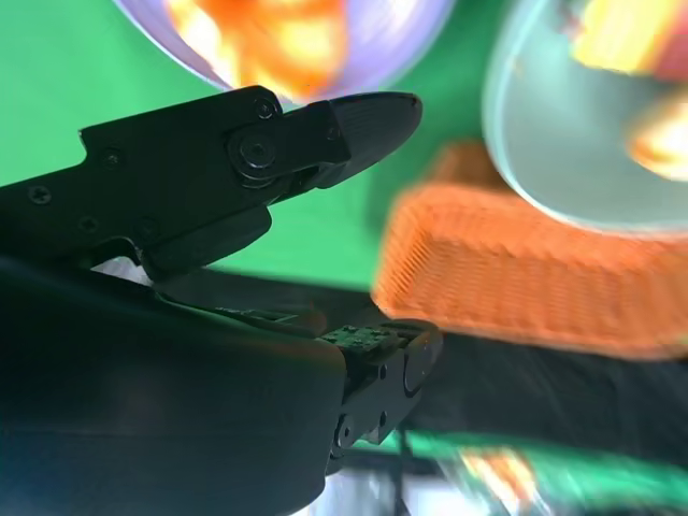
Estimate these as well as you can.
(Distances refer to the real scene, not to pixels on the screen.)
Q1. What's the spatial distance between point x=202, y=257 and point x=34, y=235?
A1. 2.5 centimetres.

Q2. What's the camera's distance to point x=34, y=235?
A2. 6.1 centimetres.

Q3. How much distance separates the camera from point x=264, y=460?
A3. 6.6 centimetres.

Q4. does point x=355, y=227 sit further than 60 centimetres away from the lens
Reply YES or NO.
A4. NO.

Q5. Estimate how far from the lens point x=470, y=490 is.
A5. 92.1 centimetres.

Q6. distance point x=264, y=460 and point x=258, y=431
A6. 0.5 centimetres.

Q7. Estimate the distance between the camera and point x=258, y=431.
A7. 6.4 centimetres.

